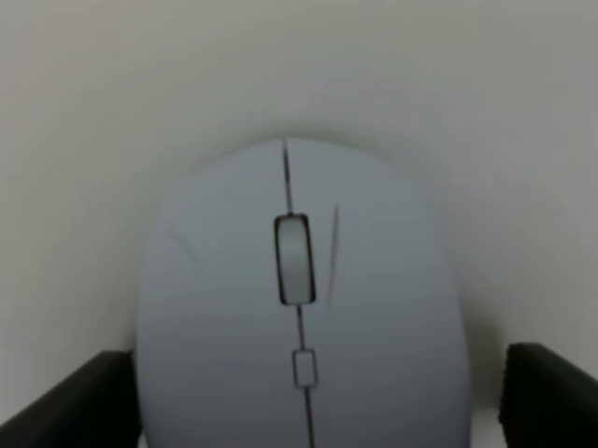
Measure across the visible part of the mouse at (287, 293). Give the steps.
Actual size ≈ 5.5 cm
Opposite edges: (139, 293), (456, 293)
Size in pixels = 456 − 139 = 317 px
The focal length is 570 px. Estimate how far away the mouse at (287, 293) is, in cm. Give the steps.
Depth = focal length × actual size / size in pixels = 570 × 5.5 / 317 = 9.9 cm
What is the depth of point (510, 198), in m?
0.121
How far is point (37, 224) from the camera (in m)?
0.116
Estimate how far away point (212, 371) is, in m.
0.096
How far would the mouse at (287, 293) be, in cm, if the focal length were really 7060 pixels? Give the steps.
Depth = focal length × actual size / size in pixels = 7060 × 5.5 / 317 = 122.5 cm
